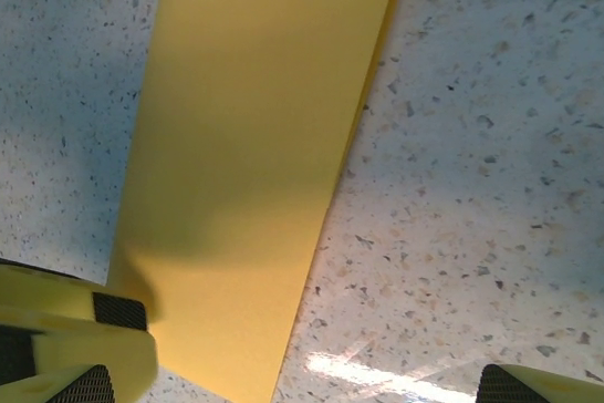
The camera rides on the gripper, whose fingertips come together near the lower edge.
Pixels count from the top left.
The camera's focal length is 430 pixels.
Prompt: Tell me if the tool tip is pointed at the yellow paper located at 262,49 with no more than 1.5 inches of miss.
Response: no

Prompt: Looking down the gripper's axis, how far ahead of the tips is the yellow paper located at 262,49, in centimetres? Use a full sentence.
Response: In the gripper's forward direction, the gap from the tips to the yellow paper located at 262,49 measures 10 centimetres.

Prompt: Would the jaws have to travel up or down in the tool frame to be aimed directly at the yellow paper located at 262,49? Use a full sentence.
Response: To aim directly at the yellow paper located at 262,49, the end effector must shift, in its own frame, up.

